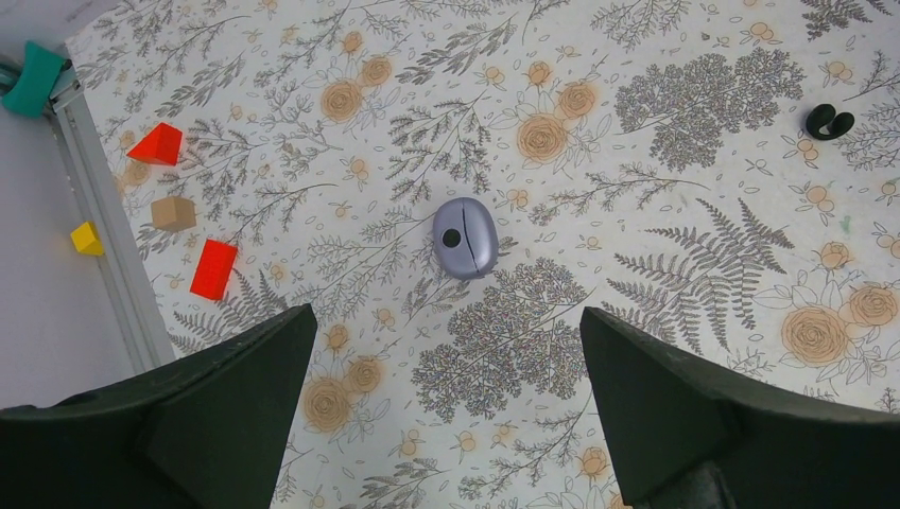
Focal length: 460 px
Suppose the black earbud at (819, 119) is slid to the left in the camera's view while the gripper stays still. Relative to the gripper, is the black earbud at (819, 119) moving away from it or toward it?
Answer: toward it
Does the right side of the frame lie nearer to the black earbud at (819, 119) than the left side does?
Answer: yes
